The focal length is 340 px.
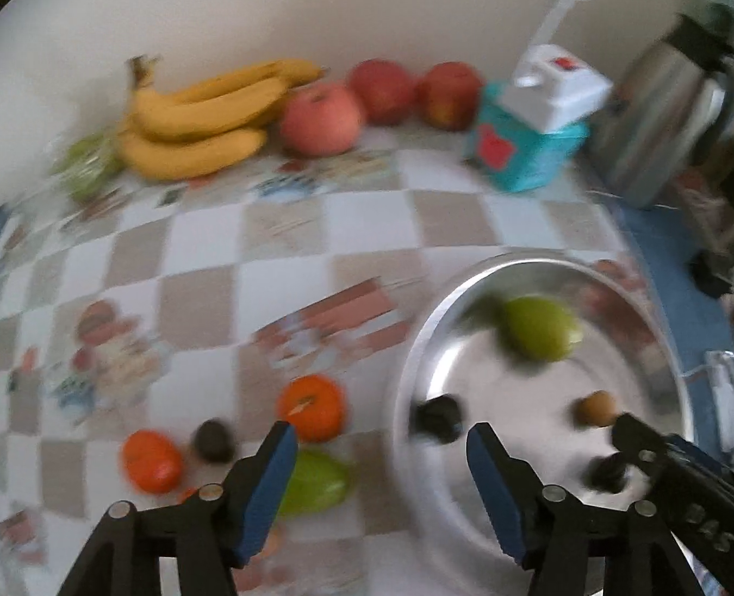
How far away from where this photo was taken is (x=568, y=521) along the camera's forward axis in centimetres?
5.4

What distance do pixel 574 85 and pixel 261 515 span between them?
29.5cm

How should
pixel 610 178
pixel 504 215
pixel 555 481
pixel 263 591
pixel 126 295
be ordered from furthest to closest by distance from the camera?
pixel 610 178
pixel 504 215
pixel 126 295
pixel 555 481
pixel 263 591

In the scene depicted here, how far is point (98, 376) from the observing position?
18.9 cm

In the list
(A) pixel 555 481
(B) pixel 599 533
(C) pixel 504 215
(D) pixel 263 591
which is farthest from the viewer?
(C) pixel 504 215

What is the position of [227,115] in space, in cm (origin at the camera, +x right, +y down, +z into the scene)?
(-12.4, -16.7, 25.0)

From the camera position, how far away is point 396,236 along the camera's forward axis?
0.25m

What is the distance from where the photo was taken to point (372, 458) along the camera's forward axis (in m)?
0.18

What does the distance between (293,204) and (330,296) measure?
0.09 m

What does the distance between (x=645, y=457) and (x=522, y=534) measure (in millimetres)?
100

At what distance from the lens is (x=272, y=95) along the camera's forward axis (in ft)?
0.84

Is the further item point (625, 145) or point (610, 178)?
point (610, 178)

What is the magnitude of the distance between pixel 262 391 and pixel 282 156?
8.72 inches

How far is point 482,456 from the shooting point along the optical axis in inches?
3.65

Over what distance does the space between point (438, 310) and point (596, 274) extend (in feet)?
0.44

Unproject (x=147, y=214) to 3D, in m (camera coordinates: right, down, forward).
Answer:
(-0.205, -0.084, 0.258)

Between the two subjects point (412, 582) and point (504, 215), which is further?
point (504, 215)

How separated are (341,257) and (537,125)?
180 mm

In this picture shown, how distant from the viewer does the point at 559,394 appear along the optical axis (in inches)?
7.75

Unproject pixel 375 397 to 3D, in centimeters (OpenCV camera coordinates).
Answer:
(0.5, 6.0, 19.3)

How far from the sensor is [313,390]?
16.7 cm

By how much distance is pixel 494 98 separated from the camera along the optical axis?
232 mm

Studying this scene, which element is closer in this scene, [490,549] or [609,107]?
[490,549]
